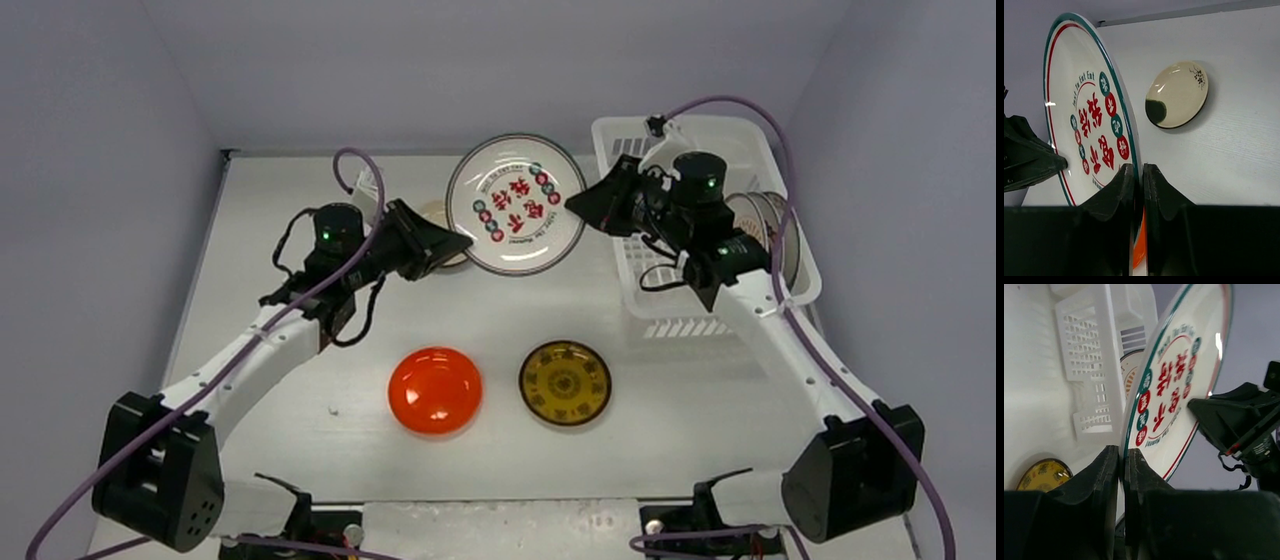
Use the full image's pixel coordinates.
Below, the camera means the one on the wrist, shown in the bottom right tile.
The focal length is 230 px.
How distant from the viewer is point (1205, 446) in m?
0.766

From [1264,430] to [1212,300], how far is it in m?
0.173

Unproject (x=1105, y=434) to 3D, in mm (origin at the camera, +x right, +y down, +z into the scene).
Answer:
(-72, 25, 437)

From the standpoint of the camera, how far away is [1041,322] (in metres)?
0.413

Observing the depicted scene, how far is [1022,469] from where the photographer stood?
35.0cm

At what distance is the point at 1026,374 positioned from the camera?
0.373 meters

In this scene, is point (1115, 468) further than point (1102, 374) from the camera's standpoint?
No

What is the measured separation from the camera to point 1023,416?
14.20 inches

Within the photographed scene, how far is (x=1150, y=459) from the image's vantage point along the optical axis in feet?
0.664

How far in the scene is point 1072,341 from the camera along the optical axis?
443 mm

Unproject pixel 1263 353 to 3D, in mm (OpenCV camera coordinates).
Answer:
(356, -200, 677)

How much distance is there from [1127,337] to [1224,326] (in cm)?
48.1

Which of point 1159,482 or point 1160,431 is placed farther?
point 1160,431

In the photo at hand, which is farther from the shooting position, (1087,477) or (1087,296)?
(1087,296)

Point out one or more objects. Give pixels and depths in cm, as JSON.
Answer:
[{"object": "plate", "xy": [1178, 382], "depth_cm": 20.7}]

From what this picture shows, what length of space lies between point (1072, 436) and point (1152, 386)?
356 mm

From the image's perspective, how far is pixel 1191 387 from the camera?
240mm

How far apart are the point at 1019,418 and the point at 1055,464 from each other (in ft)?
0.358
